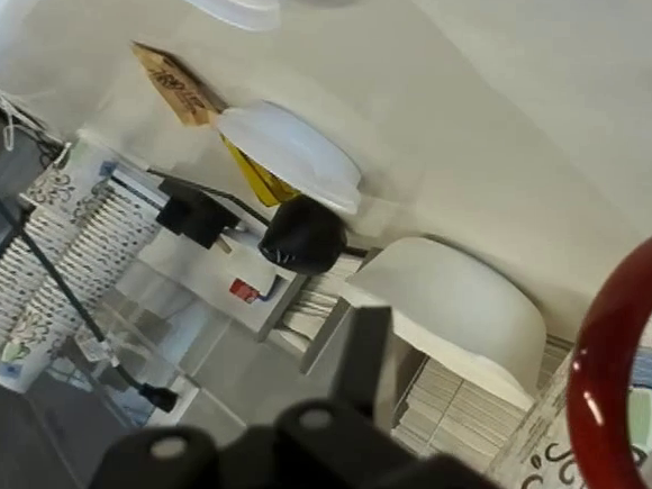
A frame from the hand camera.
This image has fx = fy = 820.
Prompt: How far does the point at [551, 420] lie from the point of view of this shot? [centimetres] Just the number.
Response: 37.3

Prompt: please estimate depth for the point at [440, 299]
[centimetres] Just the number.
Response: 44.9

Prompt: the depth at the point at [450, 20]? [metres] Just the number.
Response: 0.232

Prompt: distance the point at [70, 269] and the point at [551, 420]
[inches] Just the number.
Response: 38.8

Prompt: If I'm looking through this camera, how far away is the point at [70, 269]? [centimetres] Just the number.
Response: 124.6

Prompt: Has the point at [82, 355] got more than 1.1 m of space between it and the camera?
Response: Yep

